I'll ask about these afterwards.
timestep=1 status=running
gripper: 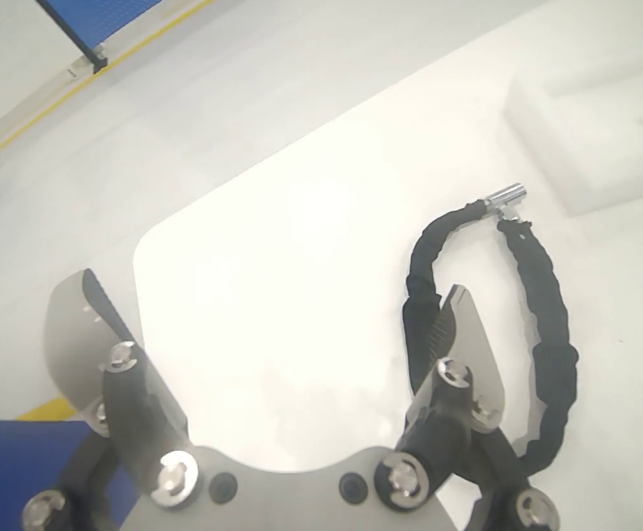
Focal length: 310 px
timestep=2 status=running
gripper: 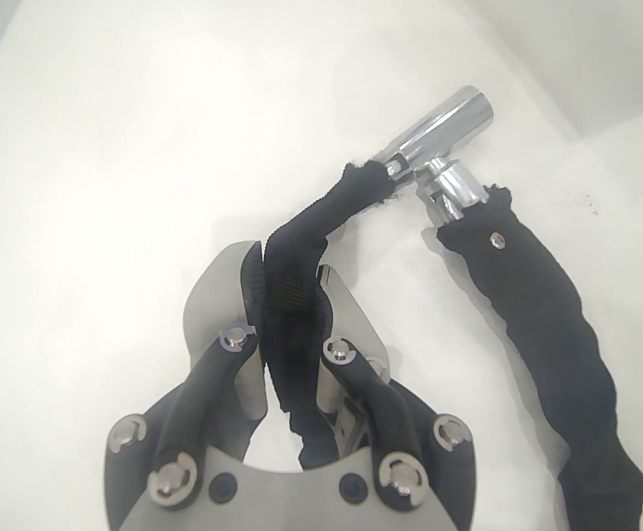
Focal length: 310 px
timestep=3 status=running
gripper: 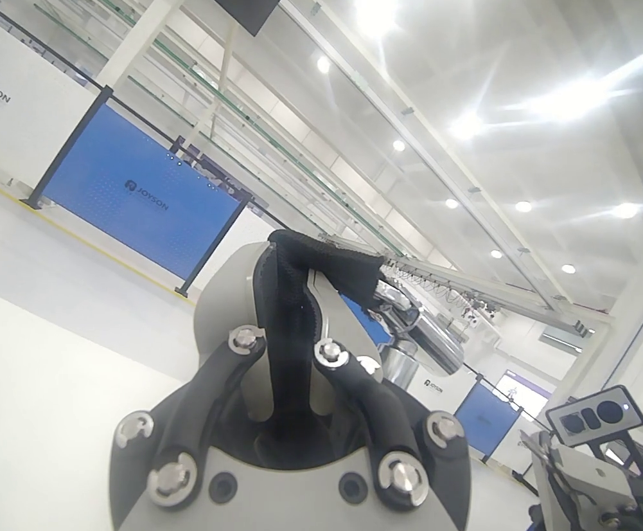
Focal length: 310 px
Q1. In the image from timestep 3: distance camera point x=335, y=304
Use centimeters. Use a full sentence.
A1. The picture puts point x=335, y=304 at a depth of 12.0 cm.

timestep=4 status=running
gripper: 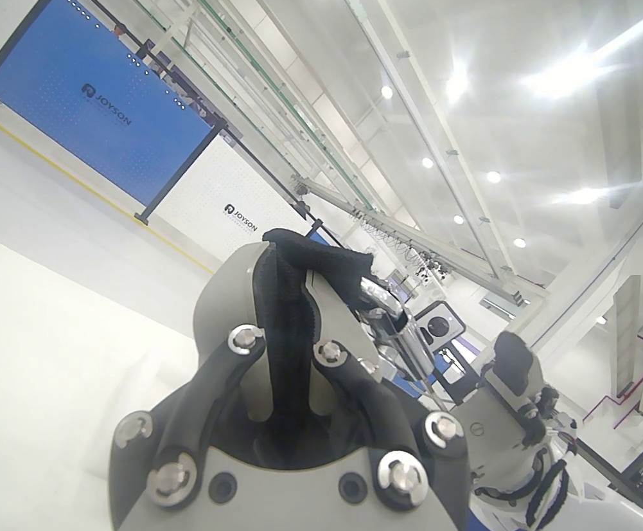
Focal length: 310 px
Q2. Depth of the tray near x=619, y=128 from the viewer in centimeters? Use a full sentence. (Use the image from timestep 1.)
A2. The tray near x=619, y=128 lies at roughly 33.6 cm from the camera.

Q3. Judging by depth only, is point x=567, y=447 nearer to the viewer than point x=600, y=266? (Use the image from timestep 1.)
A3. Yes

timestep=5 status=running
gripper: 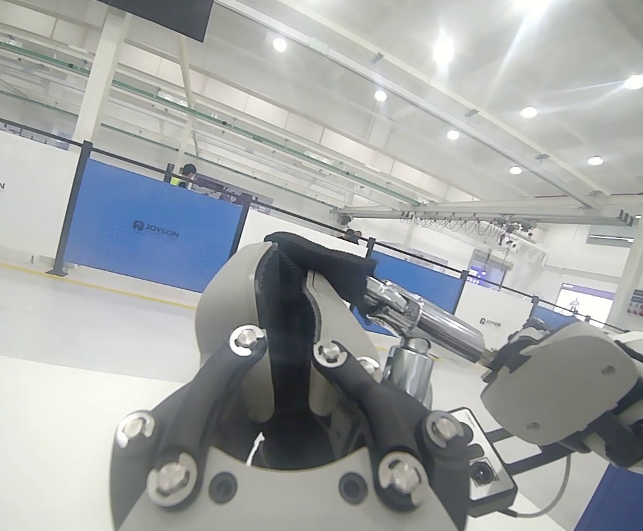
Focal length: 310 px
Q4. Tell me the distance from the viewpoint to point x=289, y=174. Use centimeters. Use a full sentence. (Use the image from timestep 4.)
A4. Looking through the camera, point x=289, y=174 is about 609.5 cm away.

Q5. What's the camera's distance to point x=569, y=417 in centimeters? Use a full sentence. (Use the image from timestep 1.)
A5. Point x=569, y=417 is at a depth of 24.5 cm.

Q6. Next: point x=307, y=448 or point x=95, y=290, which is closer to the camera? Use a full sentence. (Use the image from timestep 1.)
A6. Of point x=307, y=448 and point x=95, y=290, the lower depth value goes to point x=95, y=290.

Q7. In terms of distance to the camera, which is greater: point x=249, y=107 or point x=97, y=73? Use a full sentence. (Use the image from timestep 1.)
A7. When point x=249, y=107 and point x=97, y=73 are compared by camera distance, the farther is point x=97, y=73.

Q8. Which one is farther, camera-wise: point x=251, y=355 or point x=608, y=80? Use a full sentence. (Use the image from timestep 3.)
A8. Of point x=251, y=355 and point x=608, y=80, the camera is farther from point x=608, y=80.

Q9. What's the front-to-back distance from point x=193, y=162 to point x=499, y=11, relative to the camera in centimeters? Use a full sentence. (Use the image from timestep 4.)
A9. The camera's distance to point x=499, y=11 is greater than its distance to point x=193, y=162 by 49.1 cm.

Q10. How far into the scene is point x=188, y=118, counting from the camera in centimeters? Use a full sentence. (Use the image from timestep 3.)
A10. From the lens, point x=188, y=118 is about 521.0 cm away.

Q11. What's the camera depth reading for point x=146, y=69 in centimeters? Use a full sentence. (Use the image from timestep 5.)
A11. As far as I can tell, point x=146, y=69 is 432.8 cm from the camera.

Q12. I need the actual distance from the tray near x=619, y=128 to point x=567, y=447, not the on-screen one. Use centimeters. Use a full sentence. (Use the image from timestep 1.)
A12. Measured point to point, the tray near x=619, y=128 and point x=567, y=447 are 33.2 cm apart.

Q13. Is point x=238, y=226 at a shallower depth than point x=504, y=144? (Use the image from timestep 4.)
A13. Yes

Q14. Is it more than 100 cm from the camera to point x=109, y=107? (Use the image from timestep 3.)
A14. Yes

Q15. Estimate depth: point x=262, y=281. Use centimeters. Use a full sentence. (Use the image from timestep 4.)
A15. Point x=262, y=281 lies at roughly 11.7 cm from the camera.

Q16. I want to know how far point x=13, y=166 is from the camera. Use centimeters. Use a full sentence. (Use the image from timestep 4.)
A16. The camera is separated from point x=13, y=166 by 172.0 cm.

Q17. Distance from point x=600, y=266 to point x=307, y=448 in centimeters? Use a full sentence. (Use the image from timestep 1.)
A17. The segment joining point x=307, y=448 and point x=600, y=266 has a length of 31.6 cm.

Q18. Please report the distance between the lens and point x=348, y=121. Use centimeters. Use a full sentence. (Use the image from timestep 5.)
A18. Point x=348, y=121 is at a depth of 527.1 cm.

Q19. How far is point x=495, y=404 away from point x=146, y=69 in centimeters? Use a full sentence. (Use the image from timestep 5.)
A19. In the real scene, point x=495, y=404 and point x=146, y=69 are separated by 581.5 cm, point to point.

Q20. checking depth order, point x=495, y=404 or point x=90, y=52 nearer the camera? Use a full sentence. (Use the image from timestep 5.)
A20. Of the two, point x=495, y=404 and point x=90, y=52, the one nearest the camera is point x=495, y=404.

